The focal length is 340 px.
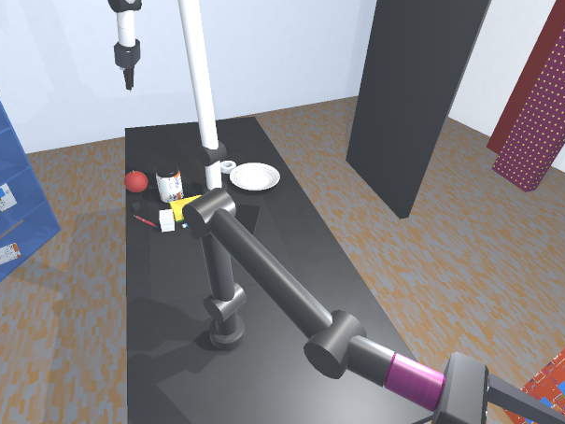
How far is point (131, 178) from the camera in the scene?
109.6 centimetres

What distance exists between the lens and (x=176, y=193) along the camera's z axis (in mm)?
1088

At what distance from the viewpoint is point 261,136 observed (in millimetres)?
1498

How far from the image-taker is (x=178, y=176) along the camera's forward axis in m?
1.067

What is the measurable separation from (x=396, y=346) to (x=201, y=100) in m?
0.783

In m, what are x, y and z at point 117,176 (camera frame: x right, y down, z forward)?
(-1.268, -0.276, 2.659)

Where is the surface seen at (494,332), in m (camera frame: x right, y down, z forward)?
(1.088, 0.616, 1.758)

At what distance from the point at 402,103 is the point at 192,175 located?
5.103 feet

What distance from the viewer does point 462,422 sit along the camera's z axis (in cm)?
33.0

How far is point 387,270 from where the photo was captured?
6.726ft

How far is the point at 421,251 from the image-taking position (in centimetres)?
219.0

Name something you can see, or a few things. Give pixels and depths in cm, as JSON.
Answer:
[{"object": "jar", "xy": [169, 182], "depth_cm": 105.1}, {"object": "block", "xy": [166, 220], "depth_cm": 97.8}, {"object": "phone", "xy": [248, 217], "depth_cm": 106.0}, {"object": "plate", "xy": [254, 176], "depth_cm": 124.7}]

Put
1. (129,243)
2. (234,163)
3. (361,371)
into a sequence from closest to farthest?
(361,371) → (129,243) → (234,163)

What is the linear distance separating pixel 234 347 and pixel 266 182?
2.063 ft

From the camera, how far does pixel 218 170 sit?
1.075 m

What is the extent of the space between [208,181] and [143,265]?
0.333m

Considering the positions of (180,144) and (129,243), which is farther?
(180,144)

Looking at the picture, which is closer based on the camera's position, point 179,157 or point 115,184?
point 179,157
